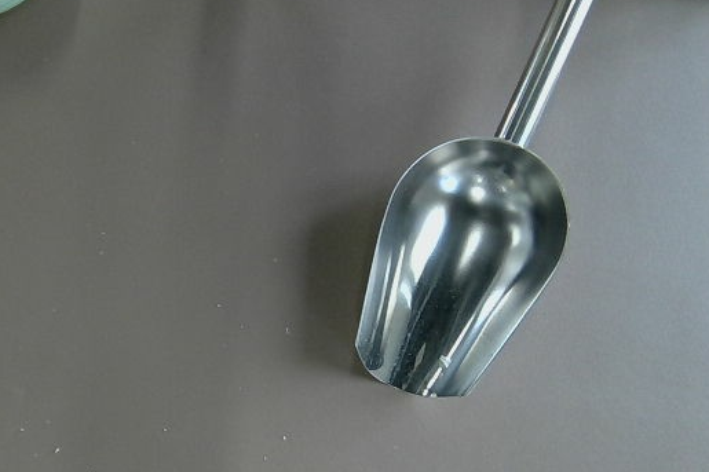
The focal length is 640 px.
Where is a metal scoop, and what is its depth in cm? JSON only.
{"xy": [474, 226], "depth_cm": 36.1}
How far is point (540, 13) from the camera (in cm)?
39.0
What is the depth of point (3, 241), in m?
0.39
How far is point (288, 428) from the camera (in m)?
0.37
